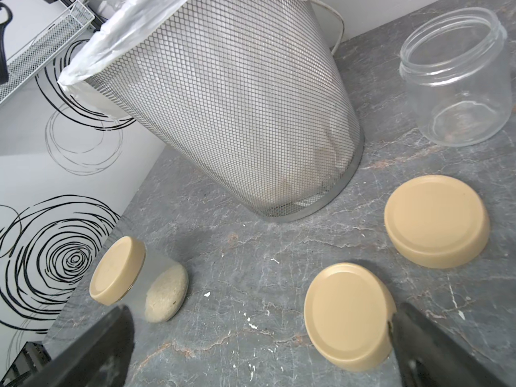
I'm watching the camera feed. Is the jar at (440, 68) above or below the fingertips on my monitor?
above
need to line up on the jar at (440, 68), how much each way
right by 6.0 in, up by 2.1 in
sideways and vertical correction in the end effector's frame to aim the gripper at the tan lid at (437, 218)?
right by 6.2 in, down by 2.4 in
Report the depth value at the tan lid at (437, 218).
9.6 in
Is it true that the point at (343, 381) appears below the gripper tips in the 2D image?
yes
